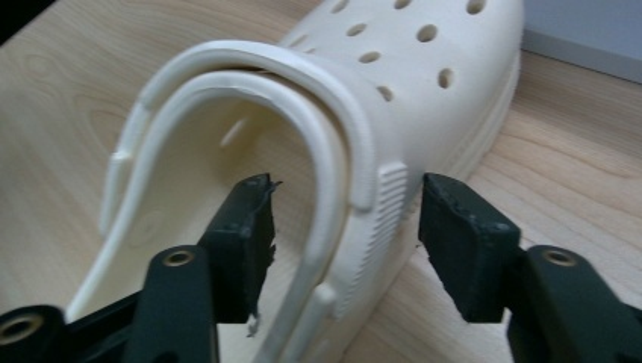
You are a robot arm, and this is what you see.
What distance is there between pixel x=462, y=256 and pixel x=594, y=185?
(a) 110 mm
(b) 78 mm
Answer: (a)
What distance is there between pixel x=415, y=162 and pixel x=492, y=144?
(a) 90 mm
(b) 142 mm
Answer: (a)
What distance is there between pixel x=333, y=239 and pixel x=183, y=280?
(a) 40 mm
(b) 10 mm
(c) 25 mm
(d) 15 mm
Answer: (a)
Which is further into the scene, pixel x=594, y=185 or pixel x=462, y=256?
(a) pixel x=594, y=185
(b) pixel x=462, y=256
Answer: (a)
